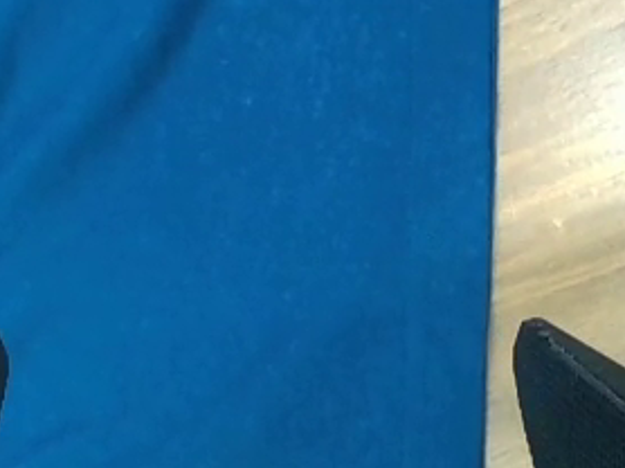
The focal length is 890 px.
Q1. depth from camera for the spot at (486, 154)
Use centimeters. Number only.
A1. 27.5

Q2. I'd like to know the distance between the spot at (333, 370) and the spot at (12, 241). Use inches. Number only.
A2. 5.2

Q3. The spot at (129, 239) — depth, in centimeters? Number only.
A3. 31.6

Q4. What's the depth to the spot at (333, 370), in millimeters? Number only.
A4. 293

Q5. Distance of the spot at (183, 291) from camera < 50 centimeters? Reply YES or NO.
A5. YES

